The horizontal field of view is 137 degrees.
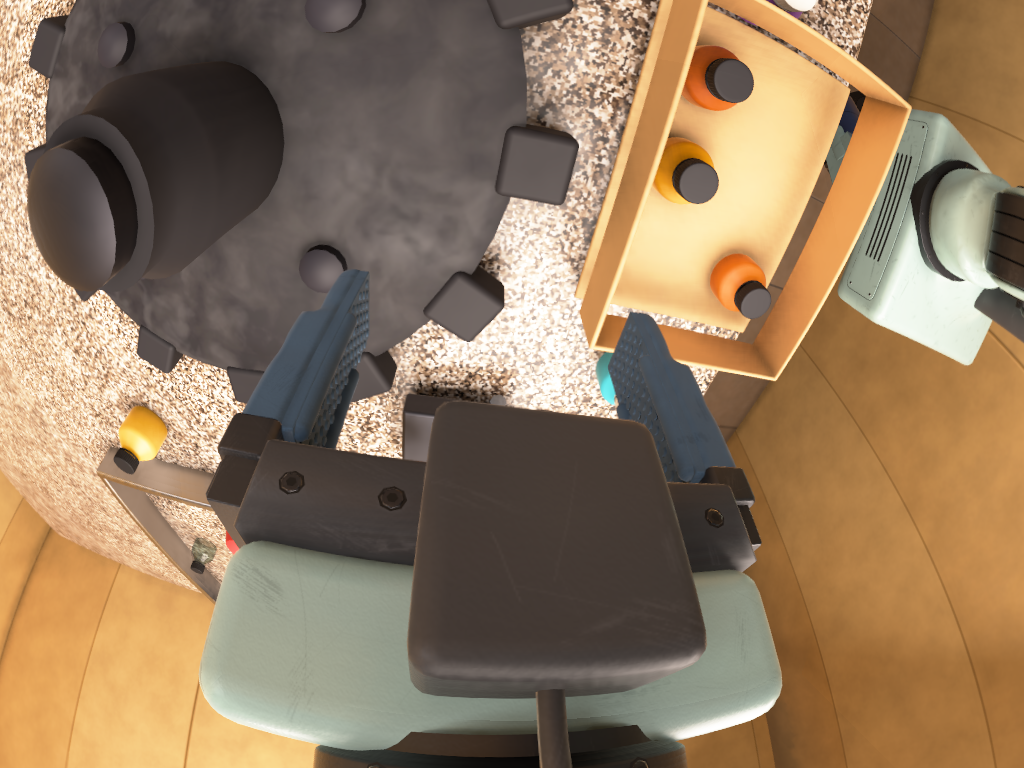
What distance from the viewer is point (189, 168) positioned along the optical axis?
146 millimetres

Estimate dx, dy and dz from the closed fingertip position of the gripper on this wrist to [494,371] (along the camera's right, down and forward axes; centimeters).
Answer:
(-1.2, 1.1, 26.3)

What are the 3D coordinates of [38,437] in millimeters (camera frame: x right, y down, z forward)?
(-1000, 113, 498)

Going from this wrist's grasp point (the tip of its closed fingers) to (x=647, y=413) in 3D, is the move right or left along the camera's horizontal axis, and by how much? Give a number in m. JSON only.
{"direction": "right", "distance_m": 0.048}

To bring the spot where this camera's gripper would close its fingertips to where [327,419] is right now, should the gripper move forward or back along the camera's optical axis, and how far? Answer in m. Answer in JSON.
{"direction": "back", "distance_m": 0.044}

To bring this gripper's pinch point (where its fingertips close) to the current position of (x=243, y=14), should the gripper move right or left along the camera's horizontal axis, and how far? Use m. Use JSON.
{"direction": "left", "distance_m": 0.162}

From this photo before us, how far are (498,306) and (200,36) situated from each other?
0.985 feet

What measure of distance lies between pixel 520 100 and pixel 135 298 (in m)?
0.37

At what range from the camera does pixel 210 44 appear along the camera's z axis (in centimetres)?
16.6

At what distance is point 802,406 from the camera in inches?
55.70

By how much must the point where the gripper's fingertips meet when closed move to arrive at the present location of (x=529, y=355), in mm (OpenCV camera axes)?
(22, -4, 251)

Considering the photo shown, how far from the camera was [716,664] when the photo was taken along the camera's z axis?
52 mm

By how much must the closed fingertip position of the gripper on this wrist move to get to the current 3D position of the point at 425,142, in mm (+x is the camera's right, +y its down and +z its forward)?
(-48, -127, 77)

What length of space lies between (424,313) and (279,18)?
0.24m

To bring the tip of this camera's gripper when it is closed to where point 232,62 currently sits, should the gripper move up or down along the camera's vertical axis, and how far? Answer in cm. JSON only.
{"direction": "up", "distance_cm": 18.4}

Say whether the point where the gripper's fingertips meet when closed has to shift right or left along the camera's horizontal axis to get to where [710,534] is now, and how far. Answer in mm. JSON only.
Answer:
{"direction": "right", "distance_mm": 43}

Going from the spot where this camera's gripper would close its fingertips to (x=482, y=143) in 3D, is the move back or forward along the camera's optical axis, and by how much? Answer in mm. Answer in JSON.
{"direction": "forward", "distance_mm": 79}

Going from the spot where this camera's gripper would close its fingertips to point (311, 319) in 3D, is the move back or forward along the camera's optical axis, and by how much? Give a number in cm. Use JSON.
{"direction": "back", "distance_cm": 4.4}

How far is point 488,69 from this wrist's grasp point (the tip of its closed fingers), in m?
0.17

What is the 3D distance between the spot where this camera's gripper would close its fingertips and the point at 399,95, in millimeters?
172
